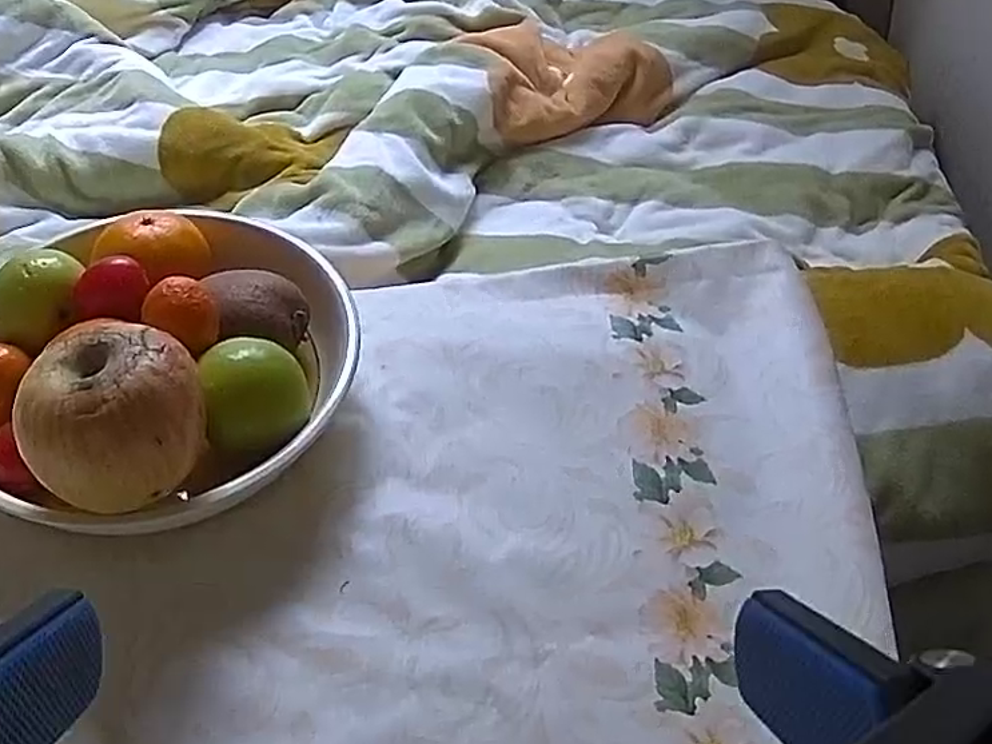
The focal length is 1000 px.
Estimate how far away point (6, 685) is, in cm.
9.8
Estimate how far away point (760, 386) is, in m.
0.437
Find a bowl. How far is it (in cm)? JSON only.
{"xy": [236, 239], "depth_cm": 47.9}
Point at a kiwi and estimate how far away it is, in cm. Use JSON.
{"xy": [259, 306], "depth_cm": 42.1}
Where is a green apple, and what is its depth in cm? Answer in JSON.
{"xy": [259, 402], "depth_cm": 38.0}
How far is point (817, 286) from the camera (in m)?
0.669
